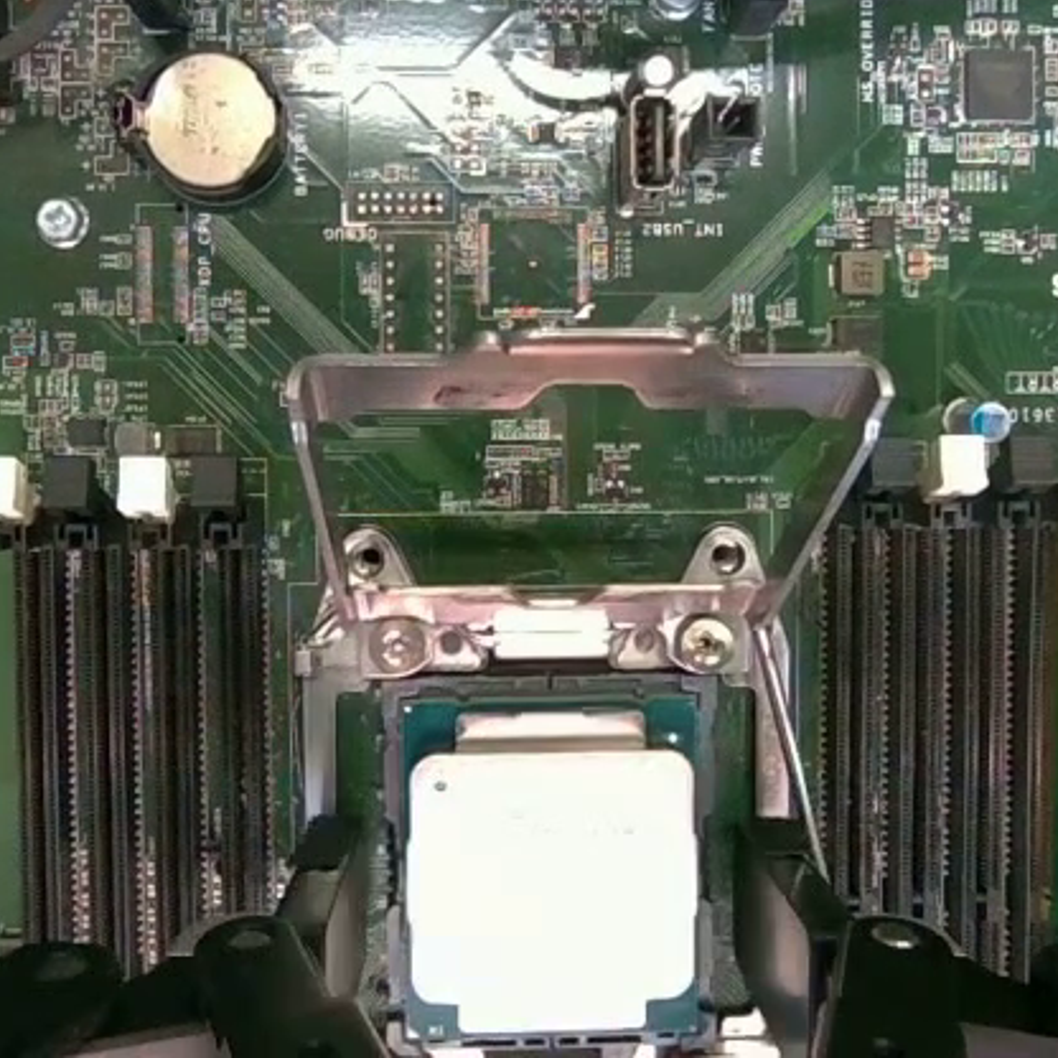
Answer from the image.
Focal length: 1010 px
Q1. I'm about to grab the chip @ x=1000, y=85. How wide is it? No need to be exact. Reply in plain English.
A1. The chip @ x=1000, y=85 has a width of 11 millimeters.

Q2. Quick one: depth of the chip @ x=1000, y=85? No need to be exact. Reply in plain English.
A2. The distance from the camera to the chip @ x=1000, y=85 is 158 millimeters.

